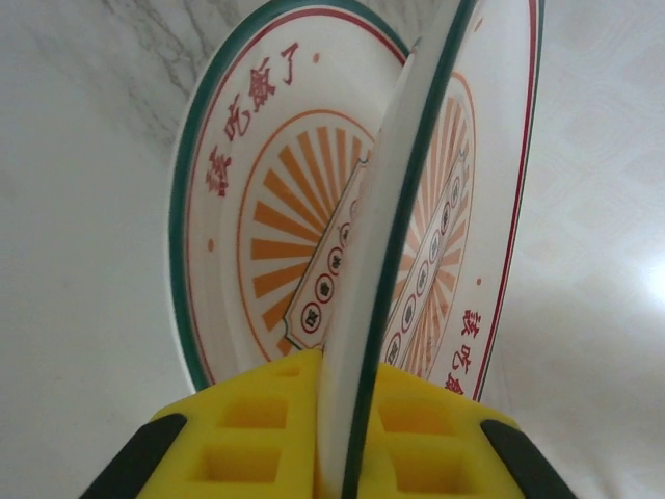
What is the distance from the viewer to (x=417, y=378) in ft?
0.258

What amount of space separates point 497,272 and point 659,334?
0.208 metres

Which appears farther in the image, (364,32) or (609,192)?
(609,192)

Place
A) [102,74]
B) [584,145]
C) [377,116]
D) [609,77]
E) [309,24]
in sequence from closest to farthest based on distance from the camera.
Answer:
[102,74] < [309,24] < [377,116] < [609,77] < [584,145]

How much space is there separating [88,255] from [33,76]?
0.045m

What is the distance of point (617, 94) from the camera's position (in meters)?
0.257

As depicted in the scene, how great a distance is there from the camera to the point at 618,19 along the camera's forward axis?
24.0 cm

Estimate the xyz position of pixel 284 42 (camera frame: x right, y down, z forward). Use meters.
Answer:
(-0.017, -0.072, 0.142)

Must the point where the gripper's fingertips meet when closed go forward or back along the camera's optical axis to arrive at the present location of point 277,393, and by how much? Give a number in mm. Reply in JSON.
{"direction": "back", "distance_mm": 23}

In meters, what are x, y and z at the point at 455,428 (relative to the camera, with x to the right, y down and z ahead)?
(0.019, 0.028, 0.062)

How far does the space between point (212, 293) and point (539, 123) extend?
267 millimetres

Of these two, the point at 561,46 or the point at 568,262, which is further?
the point at 568,262

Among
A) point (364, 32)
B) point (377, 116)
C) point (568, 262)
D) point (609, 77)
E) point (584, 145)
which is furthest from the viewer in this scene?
point (568, 262)

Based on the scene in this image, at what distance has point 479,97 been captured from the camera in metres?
0.142

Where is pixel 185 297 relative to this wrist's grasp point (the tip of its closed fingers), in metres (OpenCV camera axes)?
(-0.044, -0.015, 0.025)

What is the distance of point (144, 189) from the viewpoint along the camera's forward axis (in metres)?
0.118

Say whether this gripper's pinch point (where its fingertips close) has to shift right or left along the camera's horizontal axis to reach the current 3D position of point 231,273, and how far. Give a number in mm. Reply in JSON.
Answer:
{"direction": "left", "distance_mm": 34}

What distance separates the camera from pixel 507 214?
202 millimetres

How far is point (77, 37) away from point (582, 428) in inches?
19.39

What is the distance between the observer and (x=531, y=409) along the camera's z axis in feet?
1.391

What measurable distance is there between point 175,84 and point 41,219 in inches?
2.24

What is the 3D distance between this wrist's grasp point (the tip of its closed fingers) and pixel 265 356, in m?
0.055

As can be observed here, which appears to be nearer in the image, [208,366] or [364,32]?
[208,366]

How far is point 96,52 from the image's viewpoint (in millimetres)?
107

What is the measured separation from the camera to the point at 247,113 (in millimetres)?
135

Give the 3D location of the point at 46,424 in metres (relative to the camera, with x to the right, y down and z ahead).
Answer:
(-0.069, 0.043, 0.097)
